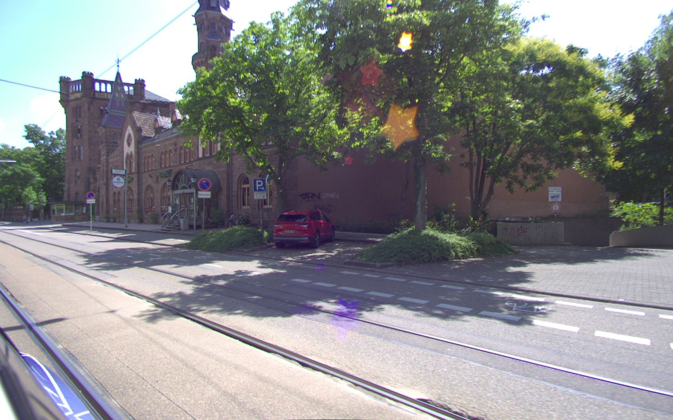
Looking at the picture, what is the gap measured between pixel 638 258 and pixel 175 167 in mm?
31686

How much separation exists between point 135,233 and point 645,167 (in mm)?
31419

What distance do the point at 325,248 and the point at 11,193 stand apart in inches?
3672

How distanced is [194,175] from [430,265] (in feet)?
66.2

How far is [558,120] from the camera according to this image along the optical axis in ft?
46.9

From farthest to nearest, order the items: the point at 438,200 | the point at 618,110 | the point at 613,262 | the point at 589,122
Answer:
1. the point at 438,200
2. the point at 589,122
3. the point at 618,110
4. the point at 613,262

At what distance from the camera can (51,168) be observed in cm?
7950

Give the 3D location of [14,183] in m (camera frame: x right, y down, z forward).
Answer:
(-64.32, -4.97, 70.91)

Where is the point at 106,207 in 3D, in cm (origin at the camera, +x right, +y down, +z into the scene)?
(-2812, -23, 4363)

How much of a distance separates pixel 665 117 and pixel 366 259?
17.9 meters

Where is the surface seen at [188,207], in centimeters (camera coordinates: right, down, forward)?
(-1241, -17, 3031)

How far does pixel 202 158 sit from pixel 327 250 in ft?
58.6

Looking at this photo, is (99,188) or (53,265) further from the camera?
(99,188)

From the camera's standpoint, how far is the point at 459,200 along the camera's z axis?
2704cm

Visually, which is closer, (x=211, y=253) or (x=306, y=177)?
(x=211, y=253)

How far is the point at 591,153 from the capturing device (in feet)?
50.8

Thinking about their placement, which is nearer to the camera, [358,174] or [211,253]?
[211,253]

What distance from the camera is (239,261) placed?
11.3 metres

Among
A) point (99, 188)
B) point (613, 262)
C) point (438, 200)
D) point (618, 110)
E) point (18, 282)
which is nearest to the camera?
point (18, 282)

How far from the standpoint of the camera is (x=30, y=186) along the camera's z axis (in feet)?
243

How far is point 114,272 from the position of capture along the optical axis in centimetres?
916

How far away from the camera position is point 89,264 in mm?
10651

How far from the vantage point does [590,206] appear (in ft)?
108
